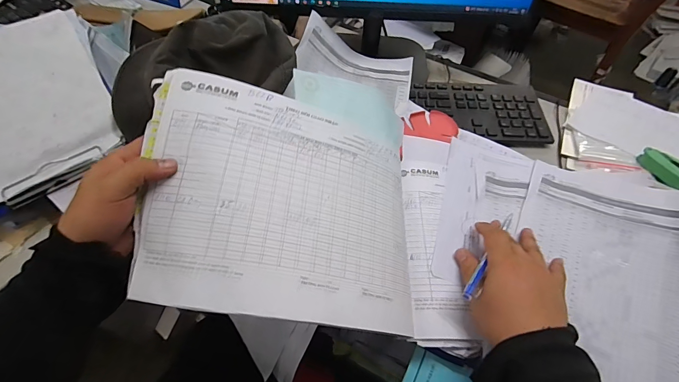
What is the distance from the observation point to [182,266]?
0.917ft

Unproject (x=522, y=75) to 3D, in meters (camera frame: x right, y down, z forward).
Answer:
(0.733, -0.462, 1.390)

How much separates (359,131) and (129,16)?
1.268ft

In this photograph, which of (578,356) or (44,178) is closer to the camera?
(578,356)

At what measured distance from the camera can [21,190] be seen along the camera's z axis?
398 millimetres

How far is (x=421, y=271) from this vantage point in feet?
1.227

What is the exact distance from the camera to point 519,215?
43.1 cm

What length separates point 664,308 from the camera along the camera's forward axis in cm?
36.2

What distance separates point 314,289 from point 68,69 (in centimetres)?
47.6

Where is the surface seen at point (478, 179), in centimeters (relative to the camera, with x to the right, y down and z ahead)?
(18.1, -1.5, 45.3)

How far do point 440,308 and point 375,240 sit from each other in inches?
3.98

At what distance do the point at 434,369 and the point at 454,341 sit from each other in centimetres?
4.0

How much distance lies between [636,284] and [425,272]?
232mm

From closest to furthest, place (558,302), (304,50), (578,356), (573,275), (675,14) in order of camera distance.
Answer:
(578,356)
(558,302)
(573,275)
(304,50)
(675,14)

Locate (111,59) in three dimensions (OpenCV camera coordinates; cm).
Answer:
(-33.1, -19.1, 50.3)

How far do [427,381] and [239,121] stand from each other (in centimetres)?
32.2

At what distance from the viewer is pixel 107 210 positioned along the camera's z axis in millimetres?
269

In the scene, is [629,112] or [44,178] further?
[629,112]

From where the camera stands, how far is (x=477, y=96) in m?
0.571

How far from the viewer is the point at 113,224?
0.906ft

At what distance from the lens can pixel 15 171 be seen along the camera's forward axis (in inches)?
15.78

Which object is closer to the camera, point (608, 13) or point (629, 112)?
point (629, 112)

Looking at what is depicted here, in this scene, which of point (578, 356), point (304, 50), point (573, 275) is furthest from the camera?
point (304, 50)
